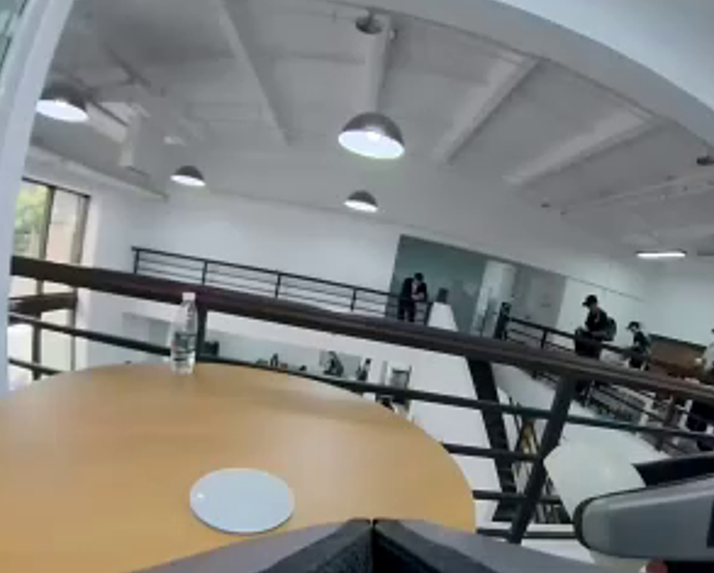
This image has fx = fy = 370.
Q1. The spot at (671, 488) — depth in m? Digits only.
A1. 0.11

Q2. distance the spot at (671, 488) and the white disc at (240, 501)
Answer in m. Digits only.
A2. 0.52

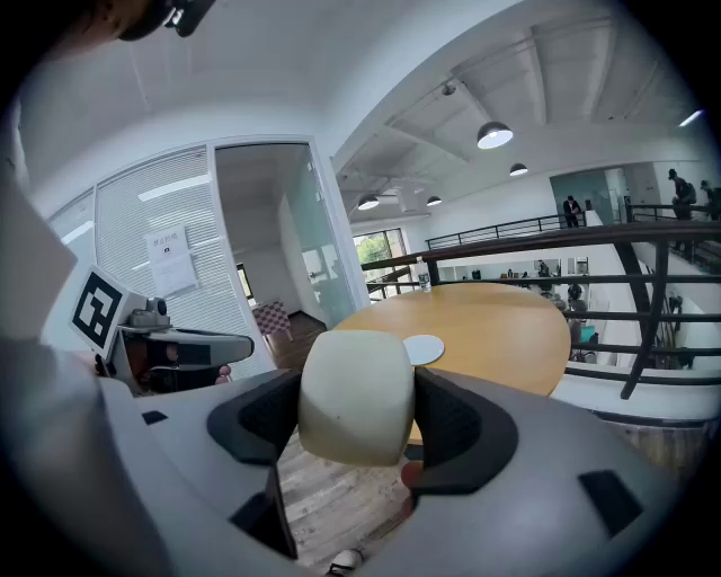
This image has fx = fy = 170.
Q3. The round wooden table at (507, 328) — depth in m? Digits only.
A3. 0.43

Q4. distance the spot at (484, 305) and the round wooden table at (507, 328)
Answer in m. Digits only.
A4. 0.20

